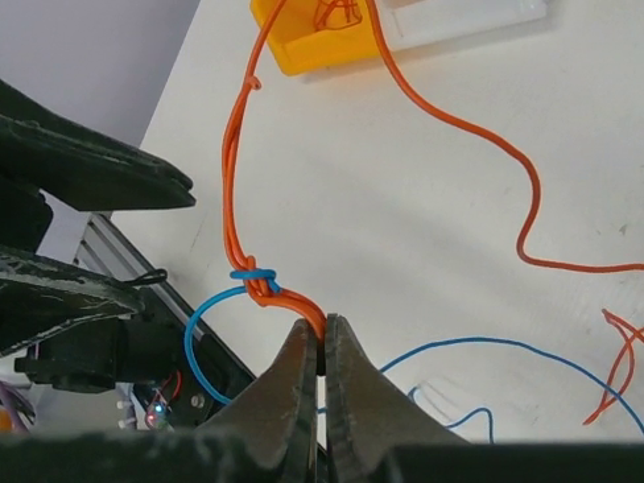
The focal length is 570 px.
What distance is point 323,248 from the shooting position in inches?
18.74

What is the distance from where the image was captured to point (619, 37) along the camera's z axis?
342mm

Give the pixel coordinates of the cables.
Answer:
(259,279)

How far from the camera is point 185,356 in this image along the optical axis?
565mm

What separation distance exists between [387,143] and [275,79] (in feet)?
0.588

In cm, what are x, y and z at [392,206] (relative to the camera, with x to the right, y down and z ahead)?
(5.4, -2.6, 43.5)

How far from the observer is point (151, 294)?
63.9 centimetres

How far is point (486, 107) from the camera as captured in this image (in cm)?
39.6

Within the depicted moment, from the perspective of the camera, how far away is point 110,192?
179 millimetres

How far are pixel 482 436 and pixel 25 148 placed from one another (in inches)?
11.61

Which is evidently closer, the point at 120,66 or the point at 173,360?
the point at 173,360

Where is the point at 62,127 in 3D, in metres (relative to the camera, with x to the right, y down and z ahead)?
(-0.074, -0.032, 0.163)

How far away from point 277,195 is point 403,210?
0.148 meters

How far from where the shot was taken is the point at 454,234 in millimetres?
391

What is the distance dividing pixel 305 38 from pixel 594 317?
1.042 feet

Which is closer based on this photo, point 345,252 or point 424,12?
point 424,12

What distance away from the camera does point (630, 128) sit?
12.80 inches

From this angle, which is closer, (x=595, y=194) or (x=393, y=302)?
(x=595, y=194)
